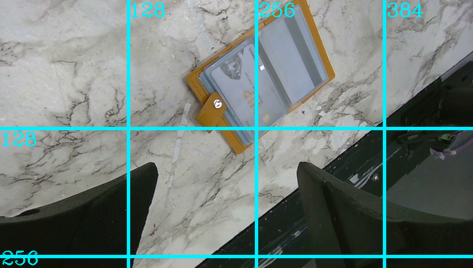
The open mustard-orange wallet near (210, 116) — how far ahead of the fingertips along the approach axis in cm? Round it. Something like 9 centimetres.
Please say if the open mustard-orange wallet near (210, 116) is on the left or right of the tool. Left, that's it.
